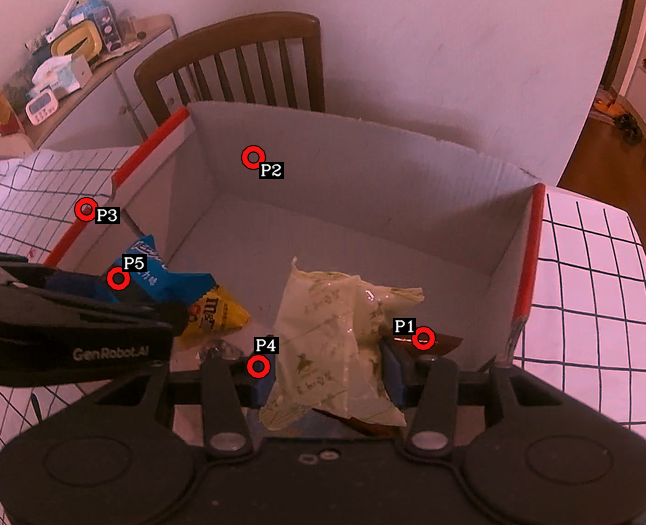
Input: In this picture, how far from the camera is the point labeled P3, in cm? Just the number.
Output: 19.8
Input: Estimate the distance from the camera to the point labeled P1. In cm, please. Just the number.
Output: 18.7
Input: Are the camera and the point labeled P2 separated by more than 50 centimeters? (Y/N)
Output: N
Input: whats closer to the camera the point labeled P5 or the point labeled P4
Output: point labeled P4
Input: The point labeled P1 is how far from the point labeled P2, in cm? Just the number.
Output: 19.4
